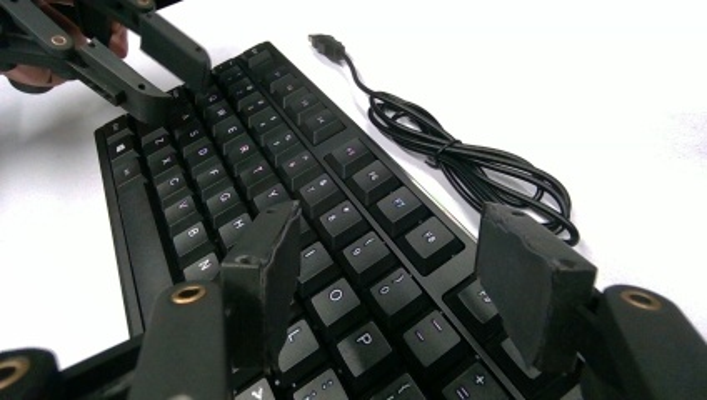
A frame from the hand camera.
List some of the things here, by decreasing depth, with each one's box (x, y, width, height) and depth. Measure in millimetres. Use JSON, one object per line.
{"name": "coiled black USB cable", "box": [310, 35, 270, 210], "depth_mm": 164}
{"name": "black keyboard", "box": [95, 43, 484, 357], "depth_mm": 121}

